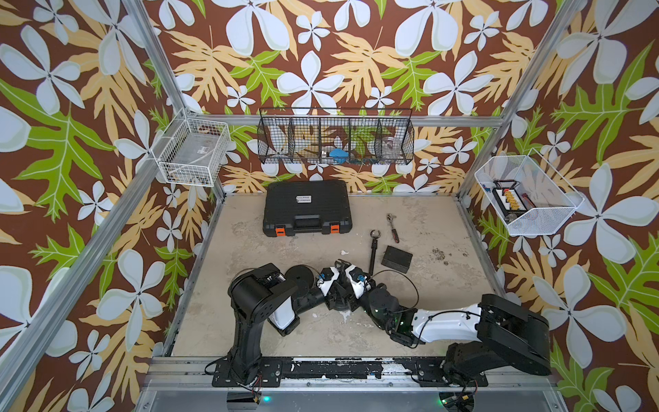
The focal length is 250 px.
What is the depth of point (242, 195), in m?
1.270
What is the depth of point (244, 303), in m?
0.512
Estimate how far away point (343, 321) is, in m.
0.859
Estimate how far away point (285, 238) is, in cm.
106.8
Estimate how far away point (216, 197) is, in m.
1.248
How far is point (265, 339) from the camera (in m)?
0.823
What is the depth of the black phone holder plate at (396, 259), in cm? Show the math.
True span ≈ 10.5 cm
Edges: (383, 254), (409, 264)
Span in pixels = √((409 - 383)² + (264 - 254)²) = 28 px
Distance = focal length · true span / span in pixels = 250 · 10.5 / 28 = 93.8 cm
